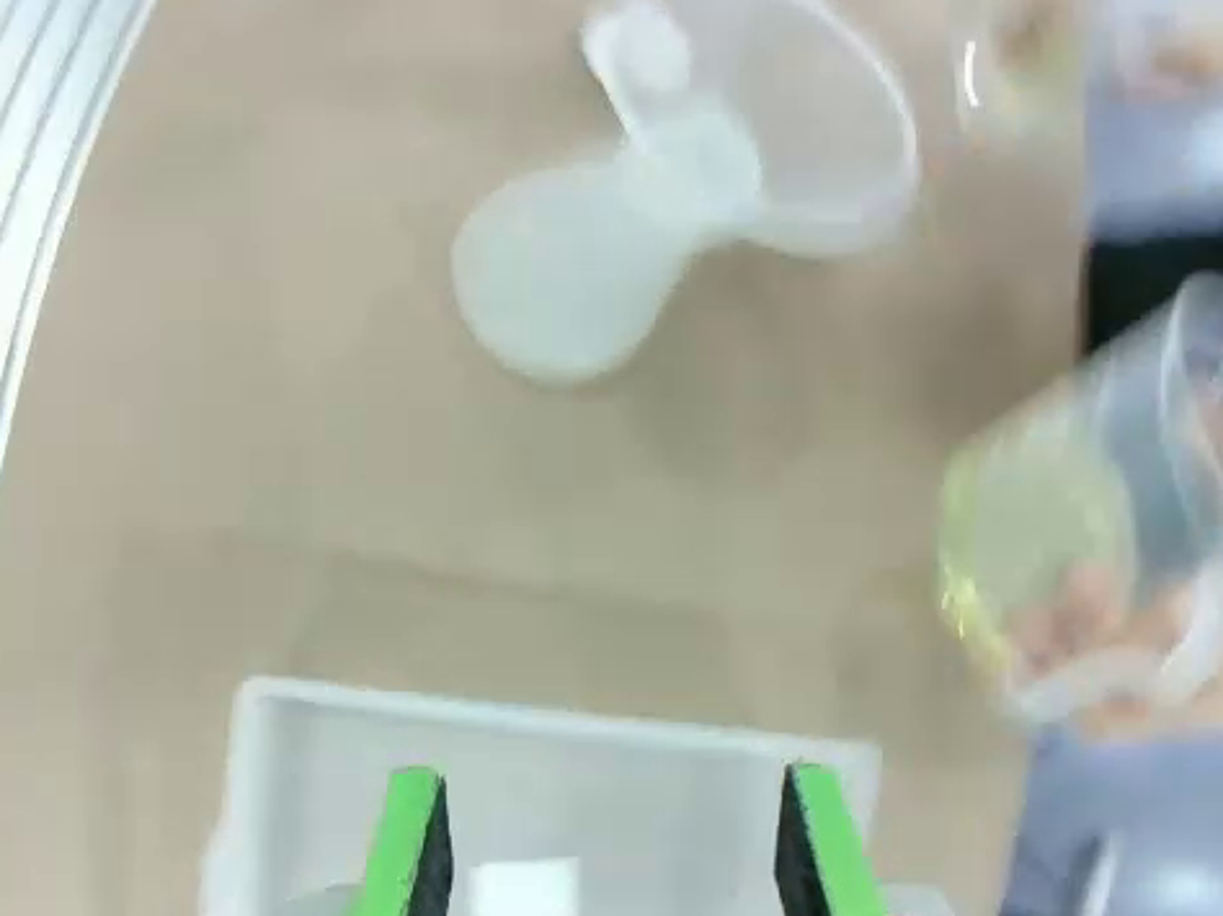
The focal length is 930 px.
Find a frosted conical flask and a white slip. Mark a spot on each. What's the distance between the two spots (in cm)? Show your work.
Frosted conical flask: pixel (574, 274), depth ~ 44.4 cm
White slip: pixel (522, 894), depth ~ 45.0 cm
Difference across the image ~ 30.9 cm
Depth difference = 45.0 - 44.4 = 0.6 cm
Distance = sqrt(difference across the image**2 + depth difference**2) = sqrt(30.9**2 + 0.6**2) = 30.9 cm
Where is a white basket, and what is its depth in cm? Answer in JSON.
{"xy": [574, 713], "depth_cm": 45.6}
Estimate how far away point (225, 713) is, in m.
0.40
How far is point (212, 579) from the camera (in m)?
0.40
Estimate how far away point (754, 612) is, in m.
0.48
